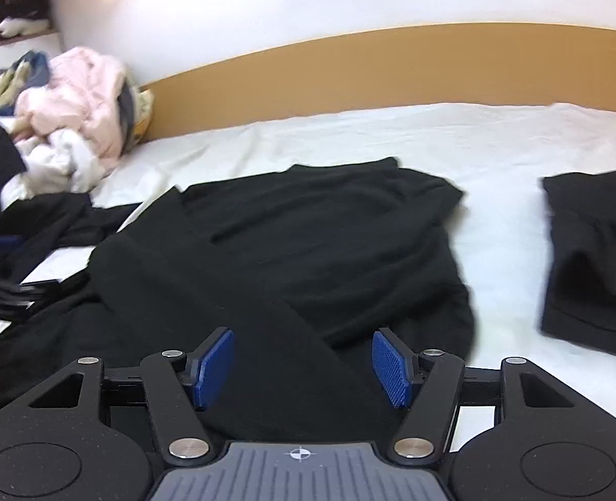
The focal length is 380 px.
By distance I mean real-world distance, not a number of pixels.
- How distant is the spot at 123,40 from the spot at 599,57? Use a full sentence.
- A straight line from the spot at 599,57 to the spot at 123,40 would be 149 cm long.
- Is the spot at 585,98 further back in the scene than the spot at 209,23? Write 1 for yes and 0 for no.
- 0
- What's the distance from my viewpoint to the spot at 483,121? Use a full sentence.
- The spot at 483,121 lies at roughly 66 cm from the camera.
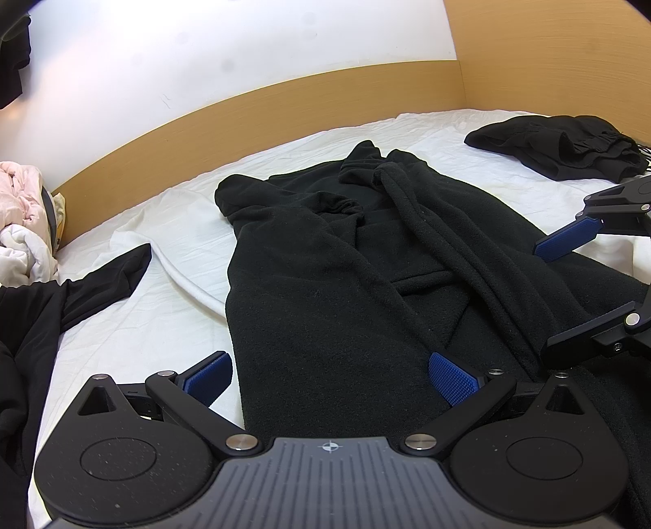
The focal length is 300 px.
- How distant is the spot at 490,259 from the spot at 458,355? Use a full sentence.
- A straight line from the spot at 458,355 to the spot at 490,259 would be 7 cm long.
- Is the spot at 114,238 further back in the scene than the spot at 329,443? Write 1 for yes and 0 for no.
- 1
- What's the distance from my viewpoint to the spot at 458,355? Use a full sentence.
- The spot at 458,355 lies at roughly 14 cm from the camera.
